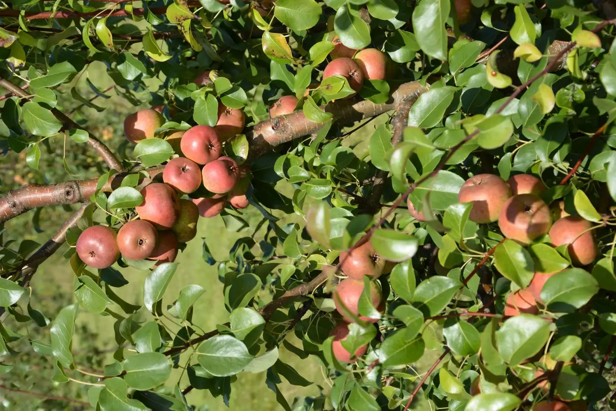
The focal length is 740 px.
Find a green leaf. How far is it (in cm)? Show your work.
Location: (63, 335)
Endpoints: (61, 363), (66, 307)
Size in pixels = sqrt((66 - 61)^2 + (363 - 307)^2) = 56 px
Real size: about 6.0 cm
Distance = focal length * real size / size in pixels = 740 * 6.0 / 56 = 79.3 cm
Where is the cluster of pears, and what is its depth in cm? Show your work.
Location: (525, 225)
Endpoints: (472, 177), (582, 266)
Size in pixels = sqrt((582 - 472)^2 + (266 - 177)^2) = 141 px
Real size: about 13.9 cm
Distance = focal length * real size / size in pixels = 740 * 13.9 / 141 = 73.0 cm
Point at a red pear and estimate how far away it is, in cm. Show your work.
Location: (525, 218)
Endpoints: (498, 223), (551, 213)
Size in pixels = sqrt((551 - 498)^2 + (223 - 213)^2) = 54 px
Real size: about 5.2 cm
Distance = focal length * real size / size in pixels = 740 * 5.2 / 54 = 71.3 cm
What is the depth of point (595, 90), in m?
0.768
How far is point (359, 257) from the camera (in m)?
0.833
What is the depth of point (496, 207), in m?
0.749
